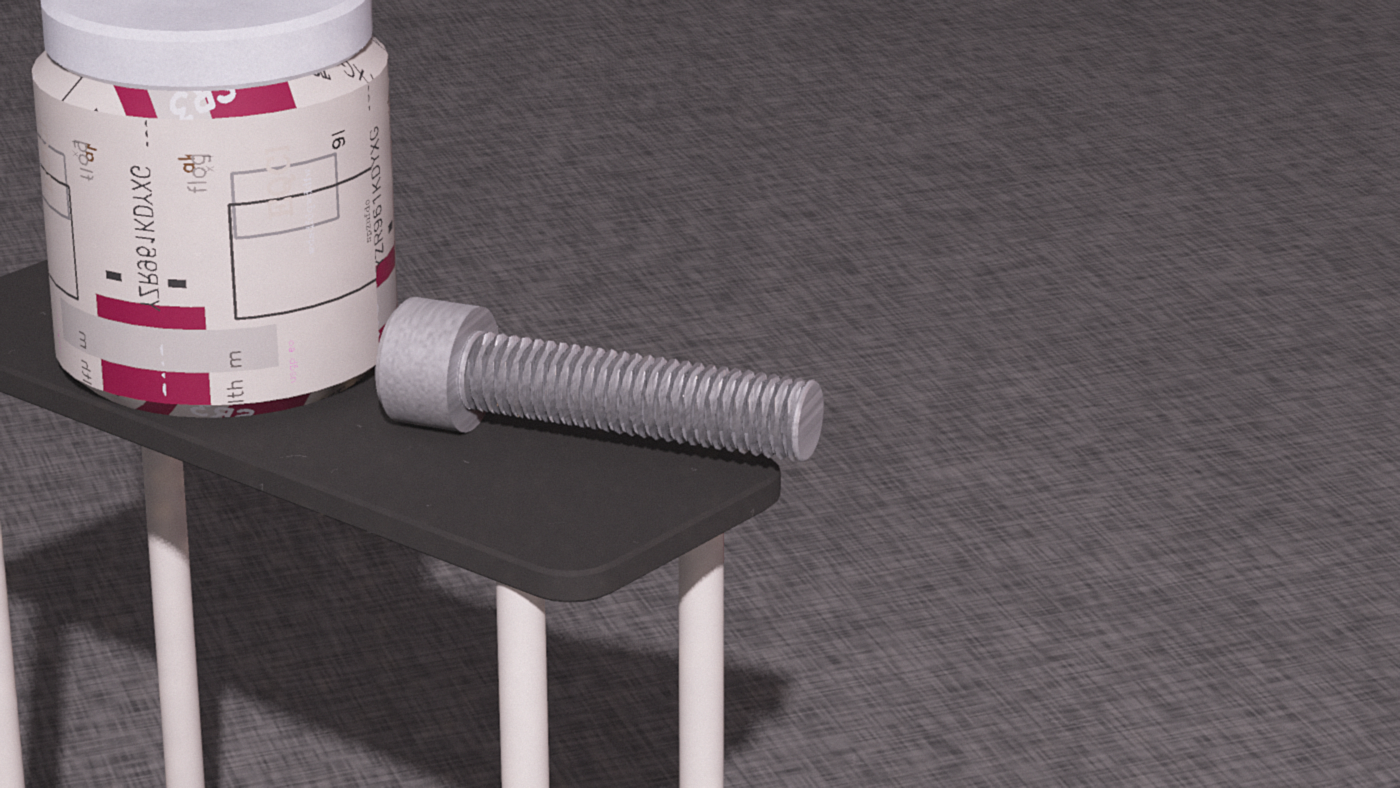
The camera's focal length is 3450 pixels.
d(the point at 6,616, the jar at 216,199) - 17.0 centimetres
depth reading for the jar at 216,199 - 82.5 centimetres
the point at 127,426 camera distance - 85.8 centimetres
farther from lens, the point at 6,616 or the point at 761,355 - the point at 761,355
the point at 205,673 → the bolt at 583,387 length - 43.0 centimetres
